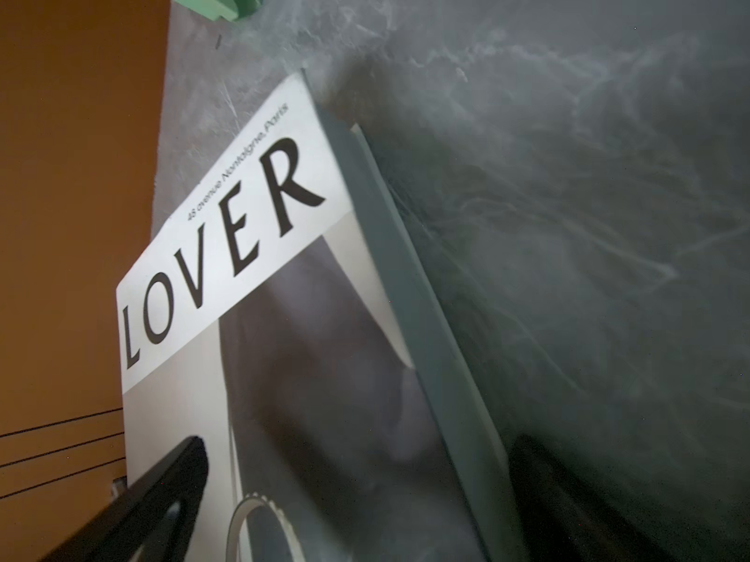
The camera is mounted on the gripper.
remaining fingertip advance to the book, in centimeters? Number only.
4.8
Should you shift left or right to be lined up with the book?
left
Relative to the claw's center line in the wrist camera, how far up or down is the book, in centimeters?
up 3.1
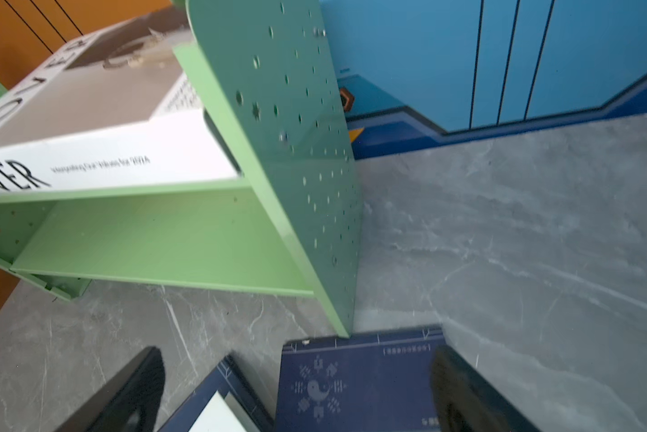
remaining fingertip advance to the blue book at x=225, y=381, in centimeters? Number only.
16.3
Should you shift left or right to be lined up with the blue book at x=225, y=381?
left
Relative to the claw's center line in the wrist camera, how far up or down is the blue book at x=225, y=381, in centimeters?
down 26.3
